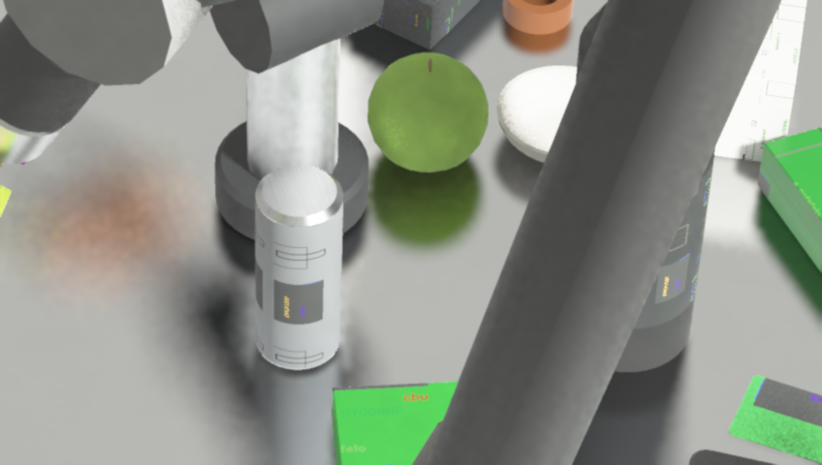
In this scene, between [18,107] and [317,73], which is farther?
[317,73]

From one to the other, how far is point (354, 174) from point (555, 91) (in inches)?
7.02

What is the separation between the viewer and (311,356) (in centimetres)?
199.0

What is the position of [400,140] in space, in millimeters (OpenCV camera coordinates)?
(-7, -60, 2089)

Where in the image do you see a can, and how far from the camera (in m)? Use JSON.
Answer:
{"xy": [298, 265], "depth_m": 1.931}

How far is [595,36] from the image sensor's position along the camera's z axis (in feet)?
4.69

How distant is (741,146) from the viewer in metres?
2.14

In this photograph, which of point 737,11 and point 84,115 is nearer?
point 737,11

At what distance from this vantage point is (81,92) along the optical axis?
1.58m

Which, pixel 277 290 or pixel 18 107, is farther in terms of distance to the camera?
pixel 277 290

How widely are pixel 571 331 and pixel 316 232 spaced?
405mm

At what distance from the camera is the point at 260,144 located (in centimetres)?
204.8

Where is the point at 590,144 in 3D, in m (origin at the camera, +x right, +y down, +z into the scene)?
(0.081, -0.040, 1.448)

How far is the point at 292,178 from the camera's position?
6.332 ft

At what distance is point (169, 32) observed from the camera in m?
1.47

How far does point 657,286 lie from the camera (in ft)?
6.42

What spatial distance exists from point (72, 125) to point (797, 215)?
1.604 feet

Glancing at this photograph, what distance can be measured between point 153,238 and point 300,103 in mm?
146
